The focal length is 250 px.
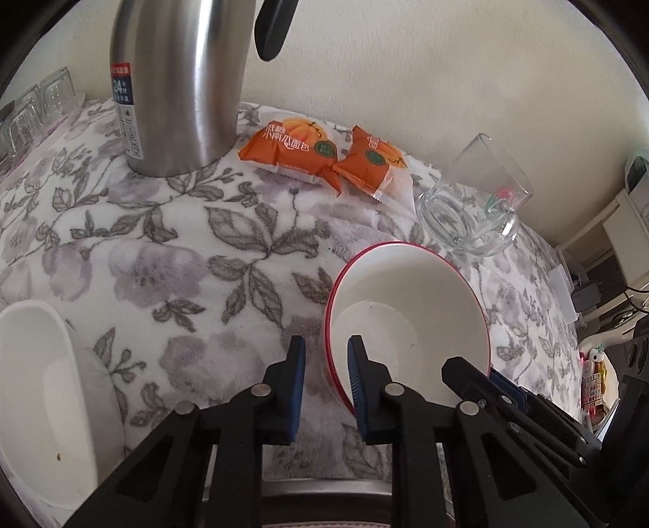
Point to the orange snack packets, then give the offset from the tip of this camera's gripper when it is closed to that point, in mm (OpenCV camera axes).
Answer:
[321, 154], offset (-2, -145, 71)

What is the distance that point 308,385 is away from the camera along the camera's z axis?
150 mm

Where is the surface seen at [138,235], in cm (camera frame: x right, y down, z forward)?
(-14.1, -3.3, 14.9)

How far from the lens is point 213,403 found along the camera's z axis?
128 mm

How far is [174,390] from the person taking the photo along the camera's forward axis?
0.122 m

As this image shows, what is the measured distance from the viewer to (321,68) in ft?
0.799

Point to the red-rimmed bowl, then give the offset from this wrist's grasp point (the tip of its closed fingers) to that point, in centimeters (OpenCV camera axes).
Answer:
(409, 320), offset (6.5, -0.4, 4.6)

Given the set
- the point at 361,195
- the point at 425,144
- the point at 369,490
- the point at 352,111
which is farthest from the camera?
the point at 425,144

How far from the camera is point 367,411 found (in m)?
0.070

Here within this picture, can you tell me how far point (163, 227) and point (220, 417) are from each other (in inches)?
5.96

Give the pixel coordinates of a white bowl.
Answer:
[44, 386]

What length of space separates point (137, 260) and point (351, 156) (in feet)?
0.651

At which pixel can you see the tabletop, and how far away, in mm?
[170,260], 151 mm

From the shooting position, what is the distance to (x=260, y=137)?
18.4cm

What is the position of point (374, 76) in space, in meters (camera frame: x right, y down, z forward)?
(0.069, -0.273, 0.248)

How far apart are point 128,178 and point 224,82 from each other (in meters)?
0.127

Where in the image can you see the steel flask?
(178, 85)

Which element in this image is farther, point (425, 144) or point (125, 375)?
point (425, 144)

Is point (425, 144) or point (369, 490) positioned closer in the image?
point (369, 490)

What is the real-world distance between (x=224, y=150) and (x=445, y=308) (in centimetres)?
24.0

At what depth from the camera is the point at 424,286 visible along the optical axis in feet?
0.530

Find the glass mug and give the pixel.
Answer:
(474, 202)

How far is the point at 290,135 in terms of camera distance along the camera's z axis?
0.191 metres
